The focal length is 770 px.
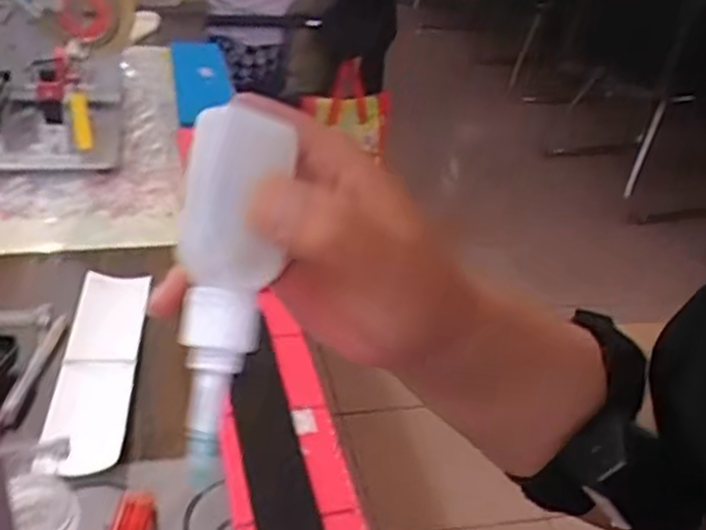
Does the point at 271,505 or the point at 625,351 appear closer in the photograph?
the point at 625,351

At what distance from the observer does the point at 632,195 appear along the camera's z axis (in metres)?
2.387

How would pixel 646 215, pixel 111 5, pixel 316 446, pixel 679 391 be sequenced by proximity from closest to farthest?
pixel 679 391 → pixel 316 446 → pixel 111 5 → pixel 646 215

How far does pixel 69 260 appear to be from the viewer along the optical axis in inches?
28.12

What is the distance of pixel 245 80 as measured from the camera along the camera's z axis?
67.31 inches

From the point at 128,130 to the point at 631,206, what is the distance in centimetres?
179.6

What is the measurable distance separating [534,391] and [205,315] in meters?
0.177

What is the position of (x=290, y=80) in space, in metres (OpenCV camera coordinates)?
(-0.143, -0.420, 1.753)

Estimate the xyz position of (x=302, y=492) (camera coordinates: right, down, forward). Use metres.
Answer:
(-0.033, 0.146, 0.494)

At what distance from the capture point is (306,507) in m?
0.483

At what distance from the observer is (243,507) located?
47.4cm

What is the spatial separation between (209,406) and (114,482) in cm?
30.5

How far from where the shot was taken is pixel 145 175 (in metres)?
0.872

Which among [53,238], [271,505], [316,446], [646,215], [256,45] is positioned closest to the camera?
[271,505]

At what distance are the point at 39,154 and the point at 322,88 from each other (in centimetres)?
109.2

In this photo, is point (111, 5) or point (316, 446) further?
point (111, 5)

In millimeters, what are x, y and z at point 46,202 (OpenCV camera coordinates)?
(-329, -67, 811)

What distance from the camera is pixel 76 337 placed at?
0.601 m

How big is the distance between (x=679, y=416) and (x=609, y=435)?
0.038 metres

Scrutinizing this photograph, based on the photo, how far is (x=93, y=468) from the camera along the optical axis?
1.630ft

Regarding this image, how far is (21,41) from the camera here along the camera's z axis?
3.076 ft

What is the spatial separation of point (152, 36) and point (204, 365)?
1205 mm
